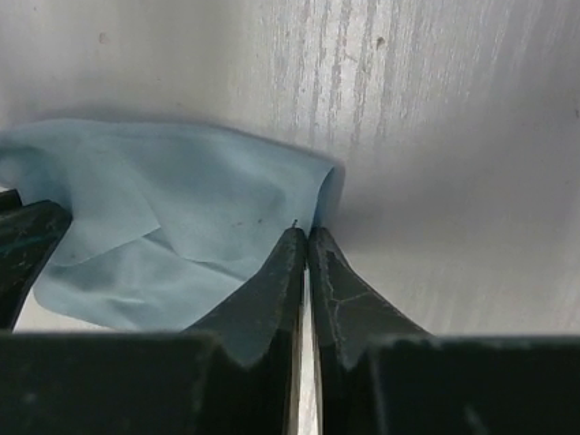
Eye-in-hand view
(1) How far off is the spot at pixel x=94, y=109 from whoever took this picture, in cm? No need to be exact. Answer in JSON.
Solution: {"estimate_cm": 17}
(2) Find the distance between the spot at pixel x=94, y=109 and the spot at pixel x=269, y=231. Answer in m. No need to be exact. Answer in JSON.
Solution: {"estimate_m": 0.07}
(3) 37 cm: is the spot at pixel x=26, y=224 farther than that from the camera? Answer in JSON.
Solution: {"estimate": false}
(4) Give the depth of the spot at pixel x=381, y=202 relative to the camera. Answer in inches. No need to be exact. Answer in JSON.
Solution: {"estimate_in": 5}
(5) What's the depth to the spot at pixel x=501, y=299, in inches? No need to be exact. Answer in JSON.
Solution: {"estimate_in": 5}
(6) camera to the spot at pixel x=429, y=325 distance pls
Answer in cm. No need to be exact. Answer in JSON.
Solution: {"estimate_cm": 15}
